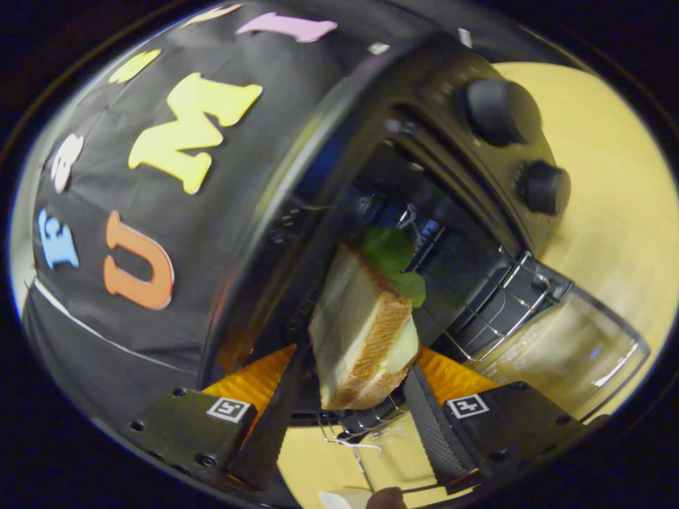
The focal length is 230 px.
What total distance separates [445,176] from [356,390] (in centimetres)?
12.5

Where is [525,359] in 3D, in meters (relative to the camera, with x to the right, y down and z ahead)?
(0.134, 0.087, 0.103)

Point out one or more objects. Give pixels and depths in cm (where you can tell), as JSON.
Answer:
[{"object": "toaster oven", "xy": [400, 141], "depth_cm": 7.3}, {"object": "sandwich", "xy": [361, 332]}, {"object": "light wooden table", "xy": [619, 212]}]

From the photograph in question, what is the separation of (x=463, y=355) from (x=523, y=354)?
2.13 inches

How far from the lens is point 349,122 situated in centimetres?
6.4

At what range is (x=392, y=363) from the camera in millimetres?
93

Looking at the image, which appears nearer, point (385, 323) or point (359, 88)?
point (359, 88)

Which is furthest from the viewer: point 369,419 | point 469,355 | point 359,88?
point 369,419

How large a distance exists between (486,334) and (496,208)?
0.113m

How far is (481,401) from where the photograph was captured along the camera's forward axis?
53 mm

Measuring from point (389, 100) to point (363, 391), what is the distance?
0.149 metres

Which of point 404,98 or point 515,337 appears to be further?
point 515,337

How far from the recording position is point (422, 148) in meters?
0.076

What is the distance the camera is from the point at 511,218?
102 millimetres

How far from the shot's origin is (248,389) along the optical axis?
76 mm

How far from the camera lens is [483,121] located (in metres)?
0.063

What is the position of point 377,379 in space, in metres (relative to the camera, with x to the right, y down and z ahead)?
(0.018, 0.071, 0.095)

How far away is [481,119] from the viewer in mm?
63
